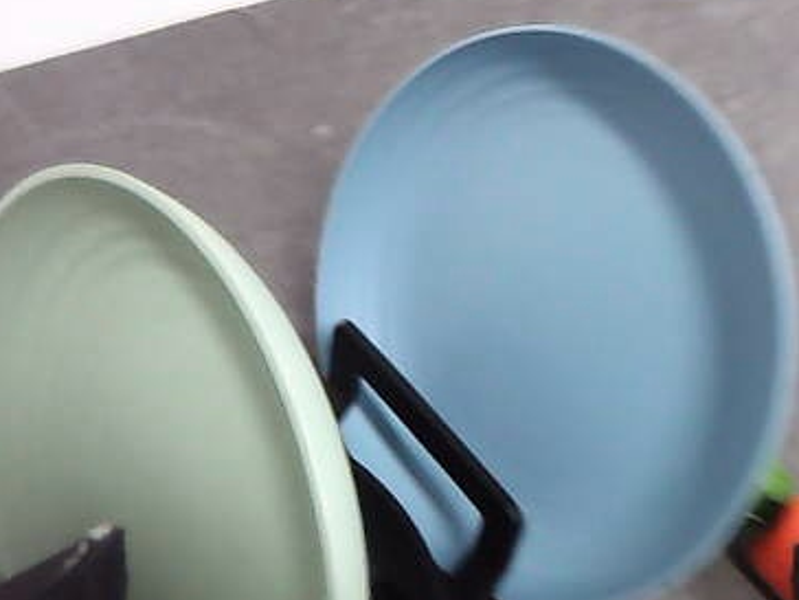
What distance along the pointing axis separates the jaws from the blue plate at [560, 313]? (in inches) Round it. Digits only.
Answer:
9
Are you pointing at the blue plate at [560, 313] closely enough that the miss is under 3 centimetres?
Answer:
no
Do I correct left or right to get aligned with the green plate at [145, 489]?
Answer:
left
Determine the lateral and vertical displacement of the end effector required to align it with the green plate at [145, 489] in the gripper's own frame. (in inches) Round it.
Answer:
left by 4 / down by 3
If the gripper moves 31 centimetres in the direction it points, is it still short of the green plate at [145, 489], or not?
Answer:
no
